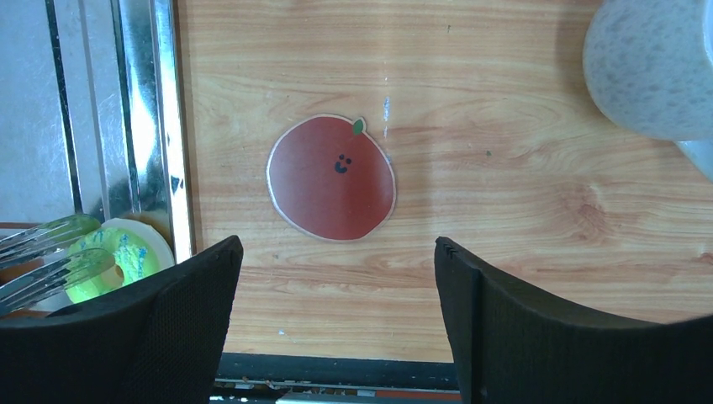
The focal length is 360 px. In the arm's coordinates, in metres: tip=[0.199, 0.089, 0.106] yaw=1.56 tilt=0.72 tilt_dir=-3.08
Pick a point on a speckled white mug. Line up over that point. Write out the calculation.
Speckled white mug: at (649, 35)
Spot straight below the gripper: (354, 207)
Error right in the image ≈ 0.131 m
Error up in the image ≈ 0.087 m
Image right, in the arm's axes = (cos(yaw), sin(yaw)) = (cos(1.56), sin(1.56)) = (0.011, 1.000)
Image up, in the arm's axes = (-sin(yaw), cos(yaw)) = (-1.000, 0.011)
Move = error right × image right + error up × image up = 0.131 × (0.011, 1.000) + 0.087 × (-1.000, 0.011) = (-0.086, 0.132) m
Goal = tip + move = (0.199, 0.089) + (-0.086, 0.132) = (0.113, 0.221) m
Length of the move = √((-0.086)² + 0.132²) = 0.158 m
Lined up already (within 0.02 m)? 0.158 ≥ 0.02, so no
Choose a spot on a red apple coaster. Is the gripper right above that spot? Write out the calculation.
Red apple coaster: at (330, 172)
Spot straight below the gripper: (354, 207)
Error right in the image ≈ -0.015 m
Error up in the image ≈ 0.023 m
Image right, in the arm's axes = (cos(yaw), sin(yaw)) = (cos(1.56), sin(1.56)) = (0.011, 1.000)
Image up, in the arm's axes = (-sin(yaw), cos(yaw)) = (-1.000, 0.011)
Move = error right × image right + error up × image up = -0.015 × (0.011, 1.000) + 0.023 × (-1.000, 0.011) = (-0.023, -0.015) m
Goal = tip + move = (0.199, 0.089) + (-0.023, -0.015) = (0.176, 0.074) m
Length of the move = √((-0.023)² + (-0.015)²) = 0.027 m
Lined up (within 0.02 m)? 0.027 ≥ 0.02, so no
